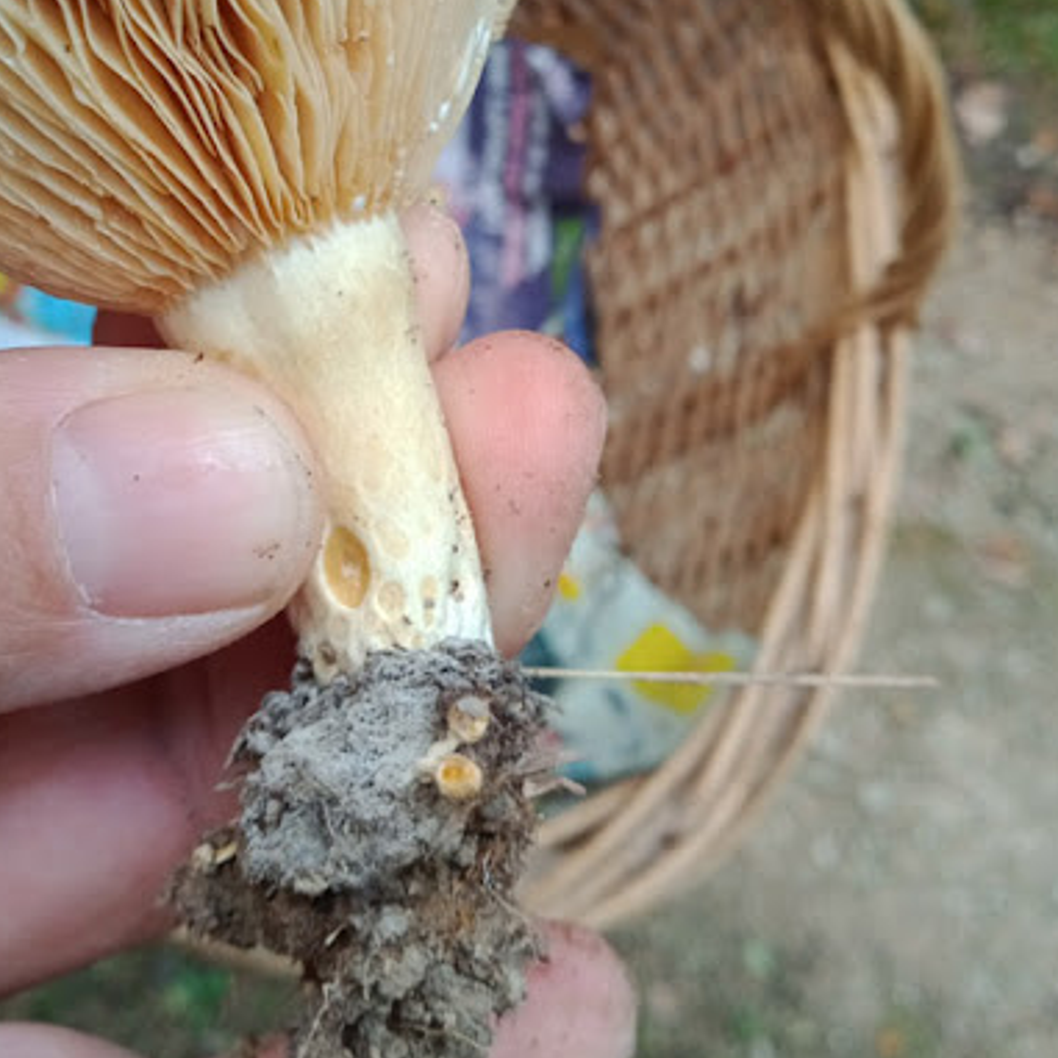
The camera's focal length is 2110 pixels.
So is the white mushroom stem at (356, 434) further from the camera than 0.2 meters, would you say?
nope

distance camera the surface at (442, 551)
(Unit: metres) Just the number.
0.13

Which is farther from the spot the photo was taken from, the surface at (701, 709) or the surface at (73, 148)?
surface at (701, 709)

